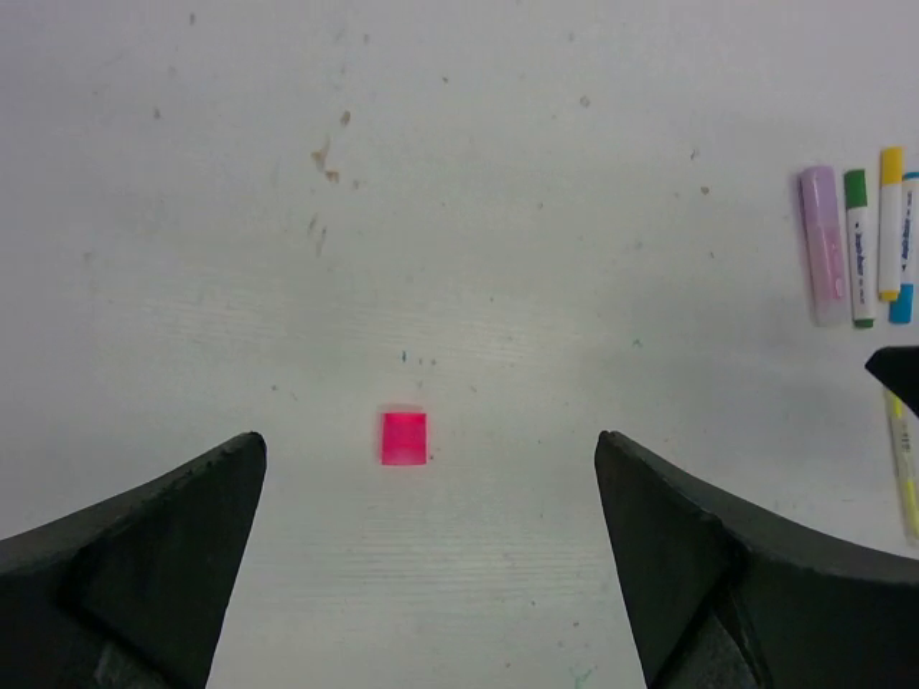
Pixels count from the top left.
Width-wise, the pink cap located at <404, 437> comes in at 2.7 centimeters.
